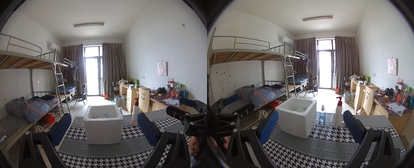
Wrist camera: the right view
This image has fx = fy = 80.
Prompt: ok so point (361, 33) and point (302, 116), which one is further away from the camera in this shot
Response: Point (361, 33)

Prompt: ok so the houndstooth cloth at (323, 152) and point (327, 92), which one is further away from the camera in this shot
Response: Point (327, 92)

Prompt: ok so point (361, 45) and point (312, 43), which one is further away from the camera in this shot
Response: Point (312, 43)

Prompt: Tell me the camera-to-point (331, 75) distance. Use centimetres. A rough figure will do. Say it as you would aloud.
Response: Three hundred eighty-four centimetres

